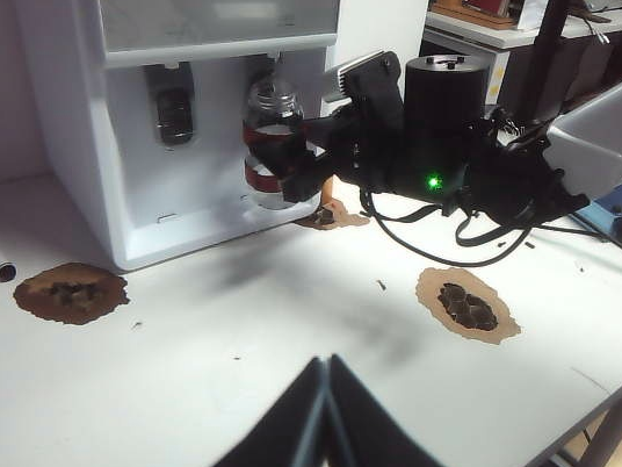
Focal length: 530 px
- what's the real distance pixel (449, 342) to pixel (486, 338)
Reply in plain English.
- Measured in 3D, the distance from pixel (449, 342) to pixel (486, 338) is 3.9 cm.
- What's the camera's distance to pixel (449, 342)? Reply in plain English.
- As far as I can tell, pixel (449, 342) is 49.2 cm from the camera.
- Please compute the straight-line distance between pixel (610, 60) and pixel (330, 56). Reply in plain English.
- Between pixel (610, 60) and pixel (330, 56), the distance is 245.5 cm.
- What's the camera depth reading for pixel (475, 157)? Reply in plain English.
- The estimated depth of pixel (475, 157) from the camera is 40.9 cm.
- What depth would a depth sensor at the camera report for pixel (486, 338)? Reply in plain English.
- The camera depth at pixel (486, 338) is 50.0 cm.
